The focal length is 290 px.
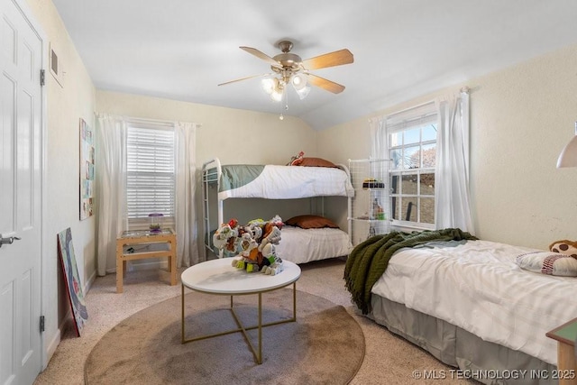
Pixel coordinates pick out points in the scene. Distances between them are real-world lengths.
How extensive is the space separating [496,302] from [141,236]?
330cm

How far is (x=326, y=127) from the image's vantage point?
4961 mm

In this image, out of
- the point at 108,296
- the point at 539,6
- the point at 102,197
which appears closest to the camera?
the point at 539,6

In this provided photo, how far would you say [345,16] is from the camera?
85.1 inches

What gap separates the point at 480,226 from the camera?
9.12 feet

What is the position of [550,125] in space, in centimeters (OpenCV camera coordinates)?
(207, -53, 228)

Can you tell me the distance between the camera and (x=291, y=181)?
379 centimetres

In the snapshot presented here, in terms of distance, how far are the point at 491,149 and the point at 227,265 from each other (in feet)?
8.57

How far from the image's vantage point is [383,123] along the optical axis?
148 inches

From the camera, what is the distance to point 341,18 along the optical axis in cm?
219

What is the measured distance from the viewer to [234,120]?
15.0 feet

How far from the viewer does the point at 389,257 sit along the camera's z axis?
2311 millimetres

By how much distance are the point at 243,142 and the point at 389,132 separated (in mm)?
2226

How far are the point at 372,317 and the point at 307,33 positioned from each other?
246cm

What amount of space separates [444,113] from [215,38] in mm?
2366

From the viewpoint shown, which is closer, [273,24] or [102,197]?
[273,24]

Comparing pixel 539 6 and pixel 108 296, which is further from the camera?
pixel 108 296

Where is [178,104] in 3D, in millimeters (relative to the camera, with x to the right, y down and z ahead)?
(-1614, -1292, 4199)

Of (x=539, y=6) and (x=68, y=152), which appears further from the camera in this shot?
(x=68, y=152)

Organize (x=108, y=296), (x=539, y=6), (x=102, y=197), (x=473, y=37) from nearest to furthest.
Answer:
(x=539, y=6)
(x=473, y=37)
(x=108, y=296)
(x=102, y=197)

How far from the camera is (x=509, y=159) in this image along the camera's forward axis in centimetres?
254

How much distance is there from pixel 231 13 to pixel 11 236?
6.34 ft

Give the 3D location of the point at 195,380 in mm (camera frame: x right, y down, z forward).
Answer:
(-551, 1113, 1696)
